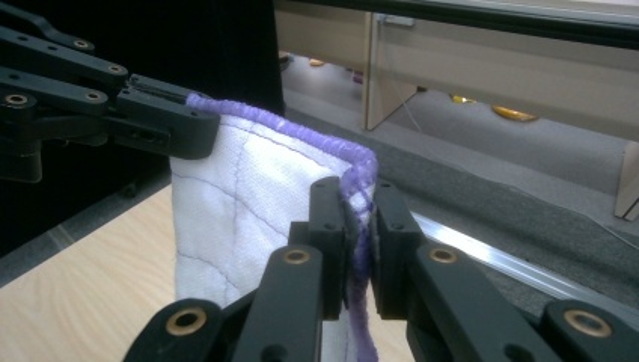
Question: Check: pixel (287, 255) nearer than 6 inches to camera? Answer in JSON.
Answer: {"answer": true}

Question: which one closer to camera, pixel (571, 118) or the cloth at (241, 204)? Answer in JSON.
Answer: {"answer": "cloth at (241, 204)"}

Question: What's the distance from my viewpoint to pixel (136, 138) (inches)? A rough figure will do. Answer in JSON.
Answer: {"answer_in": 6}

